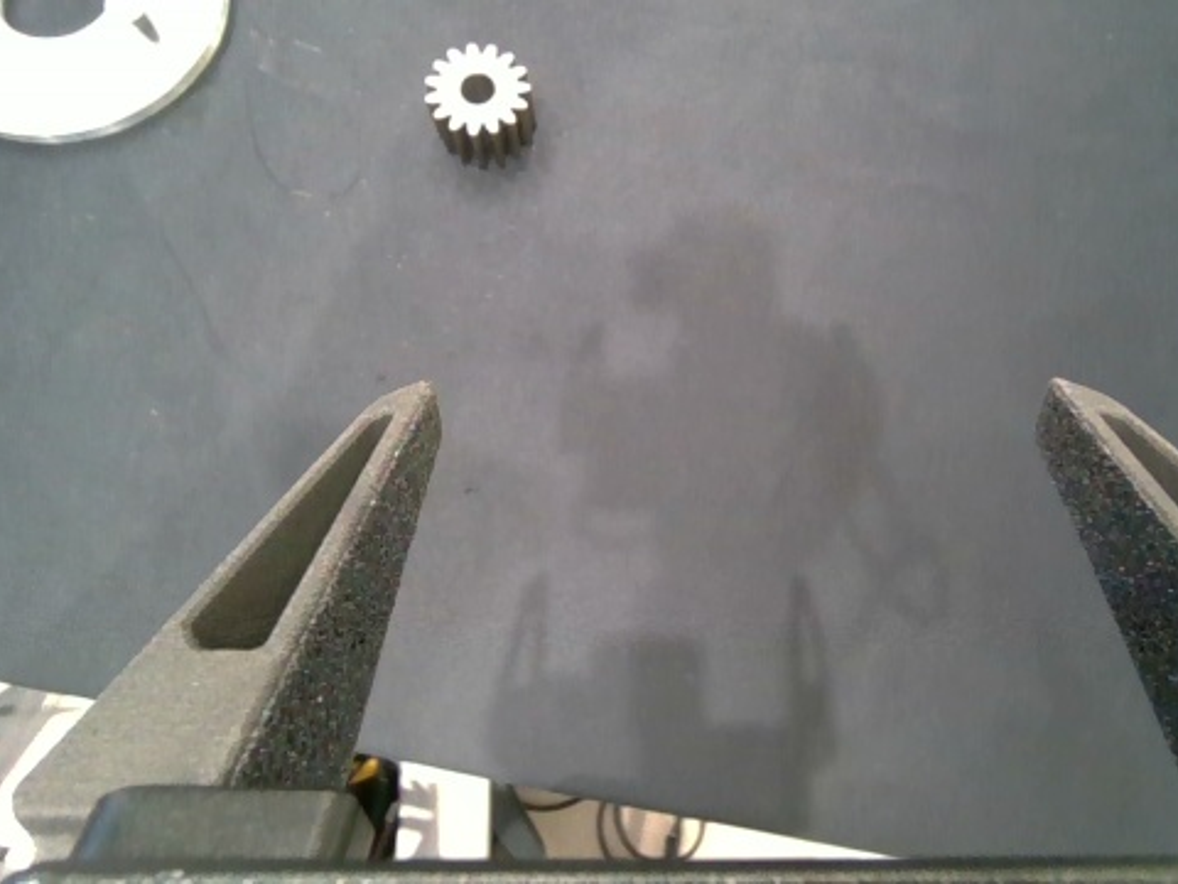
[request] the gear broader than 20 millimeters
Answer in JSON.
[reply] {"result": true}
